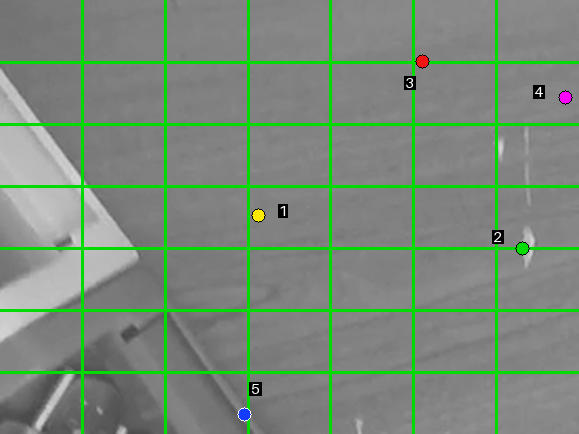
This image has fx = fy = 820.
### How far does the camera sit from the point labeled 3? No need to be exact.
approximately 31 cm

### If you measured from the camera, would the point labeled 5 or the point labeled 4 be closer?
the point labeled 5

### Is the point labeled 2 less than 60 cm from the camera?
yes

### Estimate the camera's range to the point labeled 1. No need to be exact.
approximately 28 cm

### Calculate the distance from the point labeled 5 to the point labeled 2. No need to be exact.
approximately 13 cm

